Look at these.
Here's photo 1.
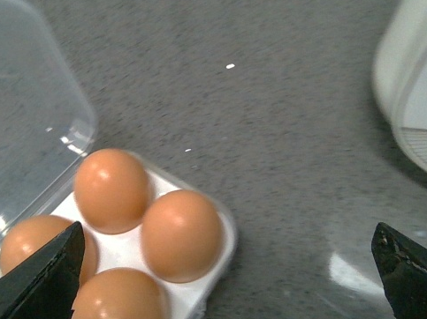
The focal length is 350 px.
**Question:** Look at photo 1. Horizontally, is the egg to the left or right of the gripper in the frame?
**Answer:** left

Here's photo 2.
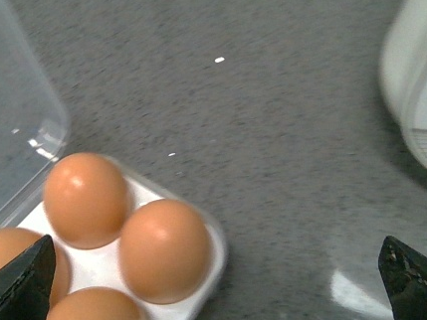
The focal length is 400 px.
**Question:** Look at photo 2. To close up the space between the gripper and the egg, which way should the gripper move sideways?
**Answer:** left

